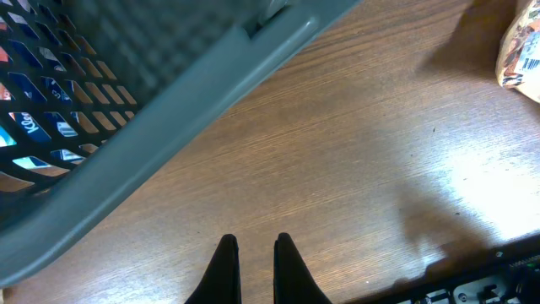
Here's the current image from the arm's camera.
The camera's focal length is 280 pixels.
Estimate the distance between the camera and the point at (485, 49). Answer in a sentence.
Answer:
That's 13.3 inches.
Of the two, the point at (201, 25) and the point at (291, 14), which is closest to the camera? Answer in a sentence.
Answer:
The closer one is the point at (291, 14).
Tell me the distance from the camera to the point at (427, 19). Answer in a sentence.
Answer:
It's roughly 13.3 inches from the lens.
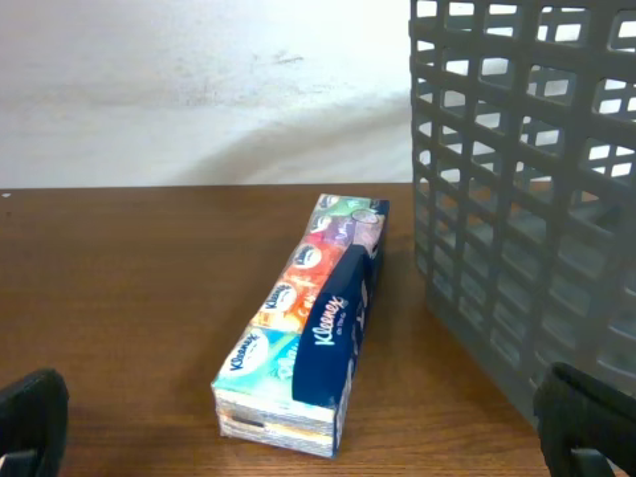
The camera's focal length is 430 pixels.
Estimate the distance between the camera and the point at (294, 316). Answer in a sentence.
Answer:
That's 11.4 inches.
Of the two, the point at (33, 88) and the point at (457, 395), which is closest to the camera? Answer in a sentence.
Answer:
The closer one is the point at (457, 395).
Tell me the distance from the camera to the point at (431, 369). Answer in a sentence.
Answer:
It's roughly 12.8 inches from the lens.
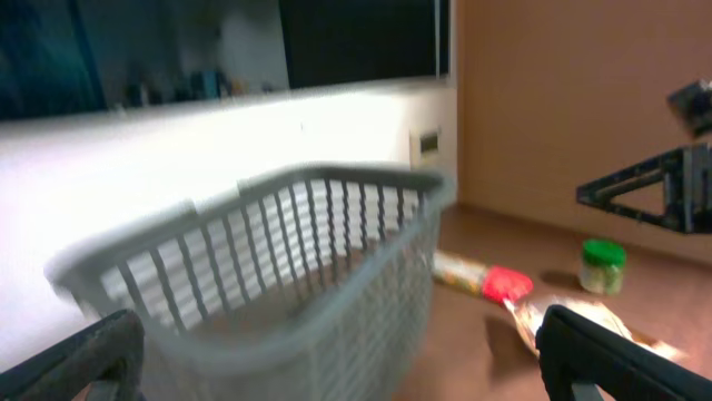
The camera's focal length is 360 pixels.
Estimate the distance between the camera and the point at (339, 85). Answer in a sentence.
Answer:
That's 35.2 inches.
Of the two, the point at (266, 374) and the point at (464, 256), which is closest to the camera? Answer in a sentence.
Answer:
The closer one is the point at (266, 374).
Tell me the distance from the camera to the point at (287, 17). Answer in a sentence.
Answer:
It's roughly 30.5 inches from the lens.
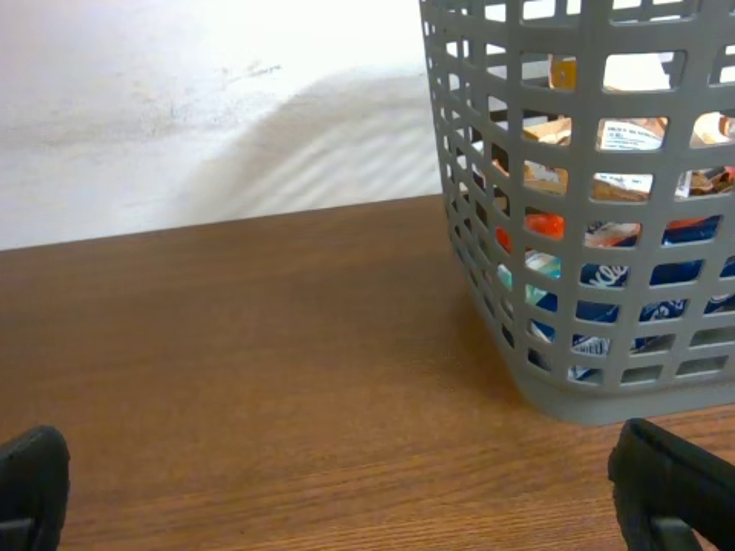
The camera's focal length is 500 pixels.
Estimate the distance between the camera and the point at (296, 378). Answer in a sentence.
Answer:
That's 14.3 inches.
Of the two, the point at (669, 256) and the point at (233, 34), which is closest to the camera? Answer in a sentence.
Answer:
The closer one is the point at (669, 256).
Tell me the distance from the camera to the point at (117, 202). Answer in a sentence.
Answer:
It's roughly 23.2 inches from the lens.
